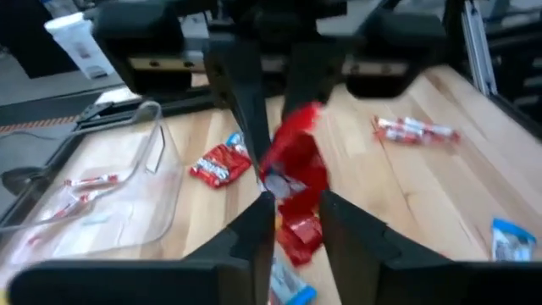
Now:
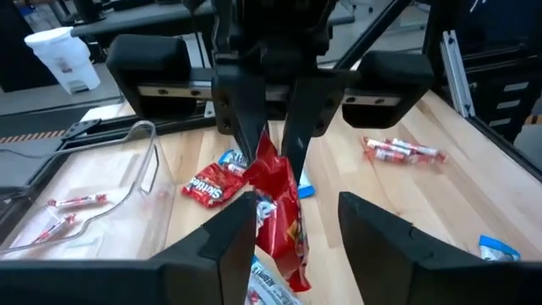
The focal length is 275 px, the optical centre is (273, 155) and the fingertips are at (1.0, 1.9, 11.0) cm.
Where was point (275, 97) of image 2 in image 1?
[273, 67]
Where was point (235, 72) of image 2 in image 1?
[229, 39]
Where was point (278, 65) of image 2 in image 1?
[274, 30]
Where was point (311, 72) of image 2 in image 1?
[309, 37]
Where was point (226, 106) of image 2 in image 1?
[220, 76]
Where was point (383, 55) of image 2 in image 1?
[390, 17]
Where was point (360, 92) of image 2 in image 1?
[365, 60]
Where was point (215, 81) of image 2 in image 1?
[207, 49]
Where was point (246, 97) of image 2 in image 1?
[241, 67]
